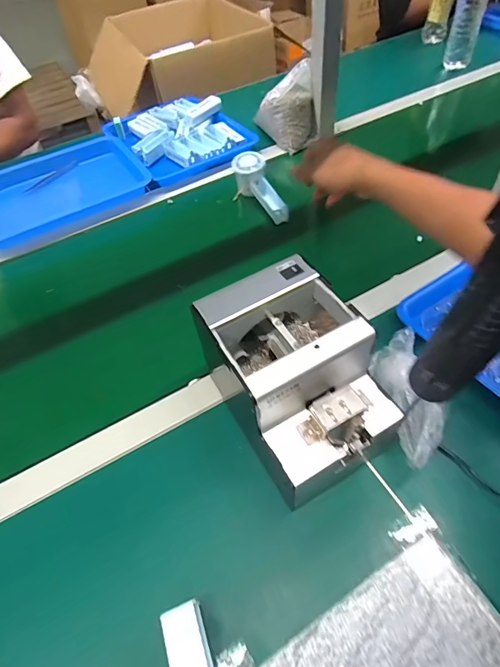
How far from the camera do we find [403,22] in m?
1.268

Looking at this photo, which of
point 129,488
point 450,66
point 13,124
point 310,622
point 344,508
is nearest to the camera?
point 310,622

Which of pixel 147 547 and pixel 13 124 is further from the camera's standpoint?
pixel 13 124

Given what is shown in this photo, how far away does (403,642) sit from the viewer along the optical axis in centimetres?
32.1

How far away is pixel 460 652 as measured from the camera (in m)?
0.313

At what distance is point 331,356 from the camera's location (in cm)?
33.0

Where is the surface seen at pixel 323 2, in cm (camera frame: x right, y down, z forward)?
(12.3, -55.9, 66.4)

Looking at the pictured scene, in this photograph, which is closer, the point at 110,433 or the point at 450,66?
the point at 110,433

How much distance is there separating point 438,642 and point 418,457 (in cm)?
14.2

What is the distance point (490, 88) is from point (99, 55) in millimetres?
1087

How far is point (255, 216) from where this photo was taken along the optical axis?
77.6cm

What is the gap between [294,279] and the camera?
38.5 cm

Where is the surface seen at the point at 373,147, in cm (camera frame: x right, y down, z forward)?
(44.3, -66.7, 140.9)

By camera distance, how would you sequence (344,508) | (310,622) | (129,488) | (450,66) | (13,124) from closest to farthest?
(310,622)
(344,508)
(129,488)
(13,124)
(450,66)

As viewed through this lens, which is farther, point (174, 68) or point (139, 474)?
point (174, 68)

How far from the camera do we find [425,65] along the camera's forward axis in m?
1.195

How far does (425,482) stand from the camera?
407 mm

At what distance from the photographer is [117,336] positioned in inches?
45.03

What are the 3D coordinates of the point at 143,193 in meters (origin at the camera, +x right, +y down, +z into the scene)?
(-0.210, -0.274, 0.773)

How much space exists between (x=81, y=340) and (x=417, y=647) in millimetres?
1064

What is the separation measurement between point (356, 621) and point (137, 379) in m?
0.972

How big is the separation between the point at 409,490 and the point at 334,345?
0.639 feet

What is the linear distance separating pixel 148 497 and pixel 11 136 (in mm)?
923
